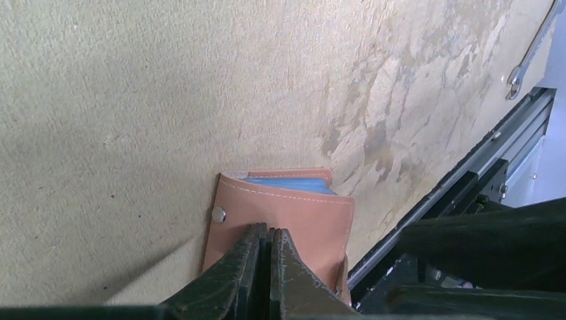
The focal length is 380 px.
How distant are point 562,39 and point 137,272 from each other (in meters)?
0.602

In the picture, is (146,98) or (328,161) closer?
(146,98)

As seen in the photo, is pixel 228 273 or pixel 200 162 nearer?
pixel 228 273

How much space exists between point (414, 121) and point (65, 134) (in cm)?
22.1

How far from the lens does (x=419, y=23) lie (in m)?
0.233

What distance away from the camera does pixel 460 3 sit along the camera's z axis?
0.266m

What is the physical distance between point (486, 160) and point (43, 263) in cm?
41.6

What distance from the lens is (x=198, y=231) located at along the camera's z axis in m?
0.152

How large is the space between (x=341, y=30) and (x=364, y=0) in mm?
22

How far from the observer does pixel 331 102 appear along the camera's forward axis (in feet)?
0.627

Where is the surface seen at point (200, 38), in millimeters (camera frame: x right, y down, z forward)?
(-28, -42, 131)

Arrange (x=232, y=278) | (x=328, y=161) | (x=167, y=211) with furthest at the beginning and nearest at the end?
(x=328, y=161), (x=167, y=211), (x=232, y=278)

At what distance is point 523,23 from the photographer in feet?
1.243

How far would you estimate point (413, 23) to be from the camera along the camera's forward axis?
0.227 m

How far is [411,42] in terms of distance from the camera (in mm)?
232

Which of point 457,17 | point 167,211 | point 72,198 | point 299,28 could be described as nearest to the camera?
point 72,198

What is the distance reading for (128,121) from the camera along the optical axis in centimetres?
12.0

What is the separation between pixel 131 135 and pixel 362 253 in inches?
7.48

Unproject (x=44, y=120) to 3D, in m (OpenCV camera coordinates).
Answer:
(-0.066, -0.011, 0.103)

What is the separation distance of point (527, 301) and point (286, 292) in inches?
3.38

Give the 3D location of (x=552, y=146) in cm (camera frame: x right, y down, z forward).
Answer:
(42.0, -2.0, 57.4)

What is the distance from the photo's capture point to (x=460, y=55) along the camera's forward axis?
29.0 centimetres

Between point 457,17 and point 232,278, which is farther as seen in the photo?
point 457,17
